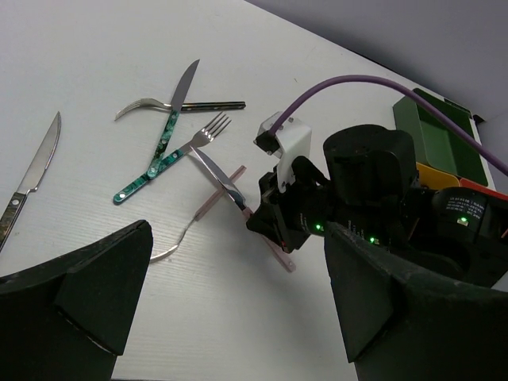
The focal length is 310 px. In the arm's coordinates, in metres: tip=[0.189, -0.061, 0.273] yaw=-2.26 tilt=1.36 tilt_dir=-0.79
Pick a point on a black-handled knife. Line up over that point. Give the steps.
Black-handled knife: at (32, 178)
Spot straight below the gripper: (148, 296)
Gap right in the picture ≈ -0.154 m
Gap up in the picture ≈ 0.124 m
Picture right, in the arm's axes = (cos(yaw), sin(yaw)) = (cos(-2.26), sin(-2.26)) = (-0.636, -0.772)
Picture up, in the arm's axes = (-sin(yaw), cos(yaw)) = (0.772, -0.636)
Move = gap right × picture right + gap up × picture up = -0.154 × (-0.636, -0.772) + 0.124 × (0.772, -0.636) = (0.194, 0.040) m
Goal = tip + move = (0.189, -0.061) + (0.194, 0.040) = (0.383, -0.021) m
Length of the move = √(0.194² + 0.040²) = 0.198 m
Already lined up (within 0.02 m)? 0.198 ≥ 0.02, so no
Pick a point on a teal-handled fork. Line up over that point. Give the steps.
Teal-handled fork: at (171, 159)
Spot straight below the gripper: (148, 296)
Gap right in the picture ≈ 0.002 m
Gap up in the picture ≈ 0.184 m
Picture right, in the arm's axes = (cos(yaw), sin(yaw)) = (cos(-2.26), sin(-2.26)) = (-0.636, -0.772)
Picture up, in the arm's axes = (-sin(yaw), cos(yaw)) = (0.772, -0.636)
Move = gap right × picture right + gap up × picture up = 0.002 × (-0.636, -0.772) + 0.184 × (0.772, -0.636) = (0.141, -0.119) m
Goal = tip + move = (0.189, -0.061) + (0.141, -0.119) = (0.330, -0.180) m
Length of the move = √(0.141² + (-0.119)²) = 0.185 m
Already lined up (within 0.02 m)? 0.185 ≥ 0.02, so no
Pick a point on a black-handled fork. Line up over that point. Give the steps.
Black-handled fork: at (214, 105)
Spot straight below the gripper: (148, 296)
Gap right in the picture ≈ 0.059 m
Gap up in the picture ≈ 0.299 m
Picture right, in the arm's axes = (cos(yaw), sin(yaw)) = (cos(-2.26), sin(-2.26)) = (-0.636, -0.772)
Picture up, in the arm's axes = (-sin(yaw), cos(yaw)) = (0.772, -0.636)
Move = gap right × picture right + gap up × picture up = 0.059 × (-0.636, -0.772) + 0.299 × (0.772, -0.636) = (0.193, -0.236) m
Goal = tip + move = (0.189, -0.061) + (0.193, -0.236) = (0.382, -0.297) m
Length of the move = √(0.193² + (-0.236)²) = 0.305 m
Already lined up (within 0.02 m)? 0.305 ≥ 0.02, so no
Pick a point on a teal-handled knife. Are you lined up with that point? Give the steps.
Teal-handled knife: at (166, 132)
Spot straight below the gripper: (148, 296)
Gap right in the picture ≈ -0.010 m (as if seen from straight overhead; perspective puts the point's pixel right of the landing spot)
Gap up in the picture ≈ 0.221 m
Picture right, in the arm's axes = (cos(yaw), sin(yaw)) = (cos(-2.26), sin(-2.26)) = (-0.636, -0.772)
Picture up, in the arm's axes = (-sin(yaw), cos(yaw)) = (0.772, -0.636)
Move = gap right × picture right + gap up × picture up = -0.010 × (-0.636, -0.772) + 0.221 × (0.772, -0.636) = (0.177, -0.133) m
Goal = tip + move = (0.189, -0.061) + (0.177, -0.133) = (0.366, -0.194) m
Length of the move = √(0.177² + (-0.133)²) = 0.221 m
Lined up (within 0.02 m)? 0.221 ≥ 0.02, so no
